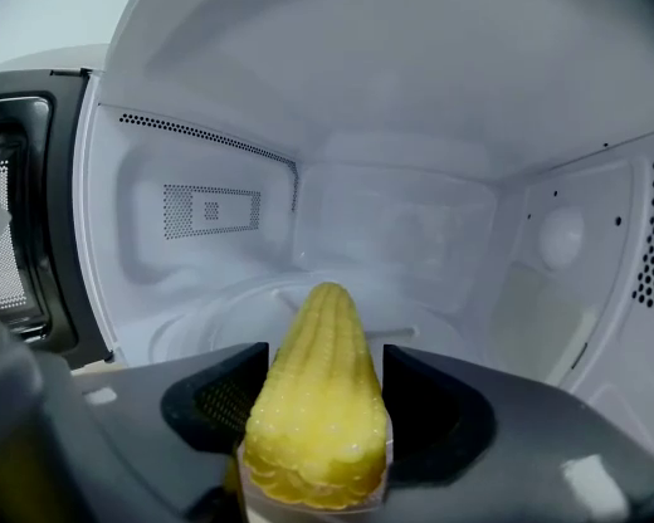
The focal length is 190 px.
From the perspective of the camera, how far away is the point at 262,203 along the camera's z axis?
275 millimetres

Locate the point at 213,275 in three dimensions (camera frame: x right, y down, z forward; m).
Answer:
(-0.140, 0.018, 0.213)

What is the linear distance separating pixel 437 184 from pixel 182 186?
29.2 cm

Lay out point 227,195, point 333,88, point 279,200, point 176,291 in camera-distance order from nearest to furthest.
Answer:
point 333,88 → point 176,291 → point 227,195 → point 279,200

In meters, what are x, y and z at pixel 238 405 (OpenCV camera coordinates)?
(-0.037, 0.061, 0.065)

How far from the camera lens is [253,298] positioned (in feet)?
0.705

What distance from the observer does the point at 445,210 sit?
0.705 ft

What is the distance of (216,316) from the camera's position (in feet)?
0.555

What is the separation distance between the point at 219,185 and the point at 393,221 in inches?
9.08

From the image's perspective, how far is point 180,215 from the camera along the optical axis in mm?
169

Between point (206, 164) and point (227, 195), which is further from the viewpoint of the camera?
point (227, 195)

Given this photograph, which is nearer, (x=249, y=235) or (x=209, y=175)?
(x=209, y=175)

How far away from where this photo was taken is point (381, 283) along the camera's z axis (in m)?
0.279

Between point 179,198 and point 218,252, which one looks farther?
point 218,252

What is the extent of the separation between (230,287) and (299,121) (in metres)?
0.207

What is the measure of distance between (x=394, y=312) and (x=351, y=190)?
0.179 meters

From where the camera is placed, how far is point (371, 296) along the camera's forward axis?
0.843ft

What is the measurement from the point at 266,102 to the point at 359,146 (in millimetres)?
123

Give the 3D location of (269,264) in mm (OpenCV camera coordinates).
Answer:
(-91, 5, 296)

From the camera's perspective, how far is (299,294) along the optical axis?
0.784 ft

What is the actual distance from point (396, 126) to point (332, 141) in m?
0.084

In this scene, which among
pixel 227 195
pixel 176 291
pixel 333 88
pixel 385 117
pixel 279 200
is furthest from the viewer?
pixel 279 200

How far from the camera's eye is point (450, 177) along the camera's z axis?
0.641ft
